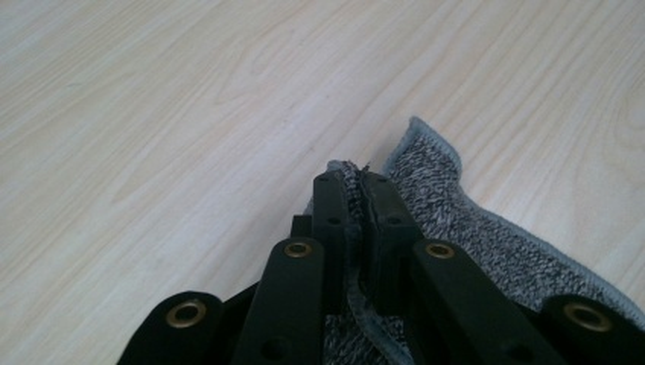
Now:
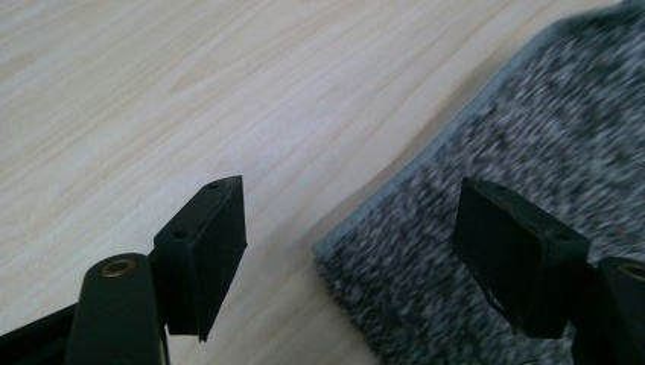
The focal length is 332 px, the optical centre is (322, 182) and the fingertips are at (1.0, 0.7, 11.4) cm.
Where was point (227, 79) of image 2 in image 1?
[158, 185]
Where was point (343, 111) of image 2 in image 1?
[256, 201]
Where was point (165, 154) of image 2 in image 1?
[113, 259]
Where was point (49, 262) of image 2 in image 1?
out of view
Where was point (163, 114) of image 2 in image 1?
[108, 224]
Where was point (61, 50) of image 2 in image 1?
[16, 178]
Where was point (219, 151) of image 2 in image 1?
[157, 250]
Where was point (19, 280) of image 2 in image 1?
out of view
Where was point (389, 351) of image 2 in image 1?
out of view
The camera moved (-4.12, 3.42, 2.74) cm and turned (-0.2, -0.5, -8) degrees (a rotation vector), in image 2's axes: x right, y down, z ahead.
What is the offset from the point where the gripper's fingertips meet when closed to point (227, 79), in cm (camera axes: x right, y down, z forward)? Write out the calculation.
Same point in image 1: (158, 185)
Lens distortion: small
Corrected for the turn = (158, 185) rotated by (0.2, 0.5, 8) degrees = (163, 161)
Shift in y = 161 - 79 = 82 px
Pixels from centre = 161 - 182 = -21 px
Depth = (focal length * move down - pixels from centre * move ahead) / shift = (332 * 3.42 - (-21) * 2.74) / 82 = (1135.44 - (-57.54)) / 82 = 1192.98 / 82 = 14.5 cm
Right of the camera = (x - centre x) * depth / focal length = (227 - 322) * 14.5 / 332 = -4.1 cm
Down from the camera = (y - centre y) * depth / focal length = (79 - 182) * 14.5 / 332 = -4.5 cm
Offset = (right, down, depth) - fingertips = (-4.1, -4.5, 14.5) - (1.0, 0.7, 11.4) = (-5.1, -5.2, 3.1) cm
If I closed now, would that point be between the fingertips? no
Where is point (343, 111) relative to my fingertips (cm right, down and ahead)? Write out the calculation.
Same point in image 1: (256, 201)
Lens distortion: small
Corrected for the turn = (256, 201) rotated by (0.2, 0.5, 8) degrees = (257, 191)
Shift in x = 257 - 343 = -86 px
Pixels from centre = 257 - 322 = -65 px
Depth = (focal length * move right - pixels from centre * move ahead) / shift = (332 * (-4.12) - (-65) * 2.74) / (-86) = (-1367.84 - (-178.1)) / (-86) = -1189.74 / (-86) = 13.8 cm
Right of the camera = (x - centre x) * depth / focal length = (343 - 322) * 13.8 / 332 = 0.9 cm
Down from the camera = (y - centre y) * depth / focal length = (111 - 182) * 13.8 / 332 = -3.0 cm
Offset = (right, down, depth) - fingertips = (0.9, -3.0, 13.8) - (1.0, 0.7, 11.4) = (-0.1, -3.7, 2.4) cm
If I closed now, would that point be between the fingertips? no
